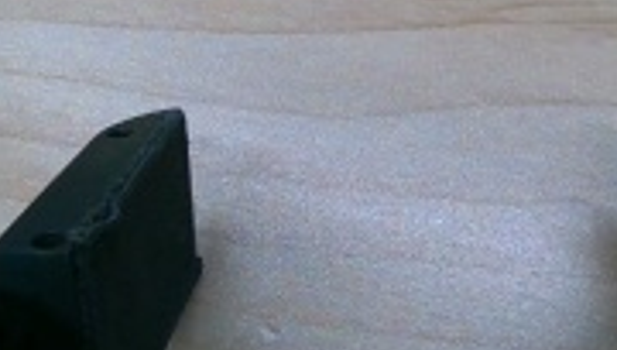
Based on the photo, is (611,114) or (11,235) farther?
(611,114)

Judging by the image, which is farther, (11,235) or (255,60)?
(255,60)

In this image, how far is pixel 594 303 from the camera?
0.105m

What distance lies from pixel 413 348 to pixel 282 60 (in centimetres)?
5.1

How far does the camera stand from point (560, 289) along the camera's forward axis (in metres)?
0.106

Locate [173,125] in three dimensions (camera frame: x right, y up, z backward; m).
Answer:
(-0.015, 0.006, -0.087)

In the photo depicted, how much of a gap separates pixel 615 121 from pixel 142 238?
0.078m

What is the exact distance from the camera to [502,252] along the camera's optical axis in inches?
4.27

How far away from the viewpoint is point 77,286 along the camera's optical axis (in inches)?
2.55

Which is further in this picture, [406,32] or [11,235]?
[406,32]

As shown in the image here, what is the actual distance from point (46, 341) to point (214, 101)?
0.201 ft

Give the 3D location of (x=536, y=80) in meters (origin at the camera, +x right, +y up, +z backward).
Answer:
(0.038, 0.016, -0.120)

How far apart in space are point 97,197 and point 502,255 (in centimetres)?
6.1

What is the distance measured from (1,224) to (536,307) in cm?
7.9

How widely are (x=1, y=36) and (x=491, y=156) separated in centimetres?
8.4

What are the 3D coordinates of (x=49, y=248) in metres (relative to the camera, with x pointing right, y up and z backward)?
(-0.022, -0.006, -0.067)

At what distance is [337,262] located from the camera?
10.9 centimetres

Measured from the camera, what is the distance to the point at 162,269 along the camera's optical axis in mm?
82

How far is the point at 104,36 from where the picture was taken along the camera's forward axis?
0.419 feet

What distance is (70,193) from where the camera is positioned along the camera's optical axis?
74 millimetres

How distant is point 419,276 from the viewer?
4.24 inches
